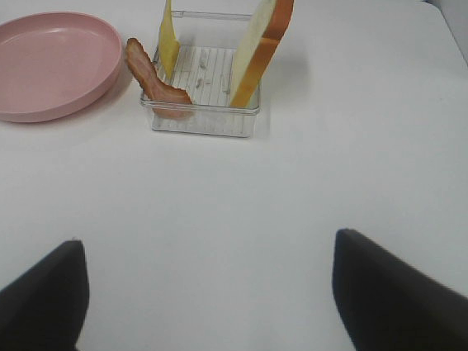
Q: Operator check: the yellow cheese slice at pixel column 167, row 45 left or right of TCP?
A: left
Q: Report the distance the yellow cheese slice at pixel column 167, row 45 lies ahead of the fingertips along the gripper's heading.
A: 447 mm
